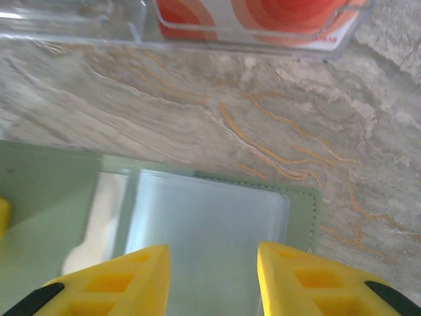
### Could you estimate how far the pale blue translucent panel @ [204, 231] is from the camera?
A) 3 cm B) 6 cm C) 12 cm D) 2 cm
C

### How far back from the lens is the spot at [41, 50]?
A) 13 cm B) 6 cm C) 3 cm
A

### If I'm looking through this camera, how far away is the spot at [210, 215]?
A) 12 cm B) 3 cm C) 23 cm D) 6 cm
A

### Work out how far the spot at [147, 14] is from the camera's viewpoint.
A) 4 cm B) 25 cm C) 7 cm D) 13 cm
D

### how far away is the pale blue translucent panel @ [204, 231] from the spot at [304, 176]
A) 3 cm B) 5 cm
B

